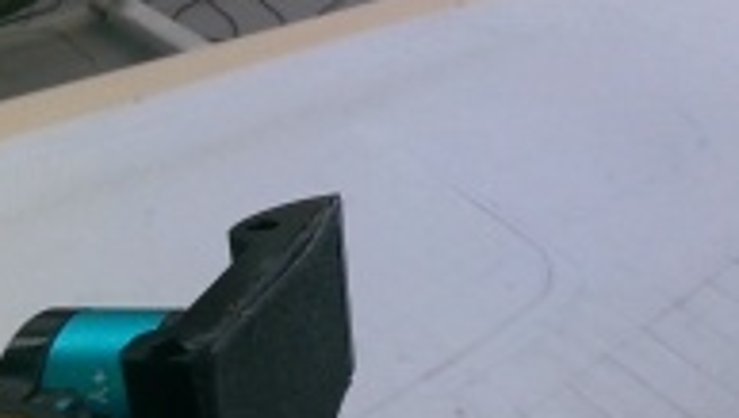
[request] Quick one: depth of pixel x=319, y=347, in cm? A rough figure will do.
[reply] 9 cm.
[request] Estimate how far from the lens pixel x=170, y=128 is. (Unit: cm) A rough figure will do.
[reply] It's 41 cm away.
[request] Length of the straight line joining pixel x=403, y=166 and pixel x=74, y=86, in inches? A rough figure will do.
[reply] Somewhere around 7 in.
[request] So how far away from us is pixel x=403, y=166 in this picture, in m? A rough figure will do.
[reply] Close to 0.37 m.
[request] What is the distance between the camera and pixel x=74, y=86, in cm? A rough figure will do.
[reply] Roughly 45 cm.
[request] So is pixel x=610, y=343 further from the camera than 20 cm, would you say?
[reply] yes
